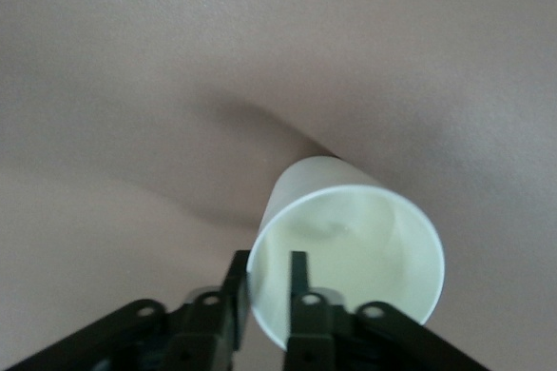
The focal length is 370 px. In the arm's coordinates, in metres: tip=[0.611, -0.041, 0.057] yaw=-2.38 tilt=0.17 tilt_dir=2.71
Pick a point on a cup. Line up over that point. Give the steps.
Cup: at (373, 246)
Spot straight below the gripper: (269, 286)
Gap right in the picture ≈ 0.056 m
Gap up in the picture ≈ -0.002 m
Picture right, in the arm's axes = (cos(yaw), sin(yaw)) = (cos(-2.38), sin(-2.38)) = (-0.724, -0.690)
Picture up, in the arm's axes = (-sin(yaw), cos(yaw)) = (0.690, -0.724)
Move = gap right * picture right + gap up * picture up = 0.056 * (-0.724, -0.690) + (-0.002) * (0.690, -0.724) = (-0.042, -0.037) m
Target = tip + move = (0.611, -0.041) + (-0.042, -0.037) = (0.569, -0.078) m
Length of the move = sqrt((-0.042)^2 + (-0.037)^2) = 0.056 m
Lined up before the move (within 0.02 m)? 0.056 >= 0.02, so no
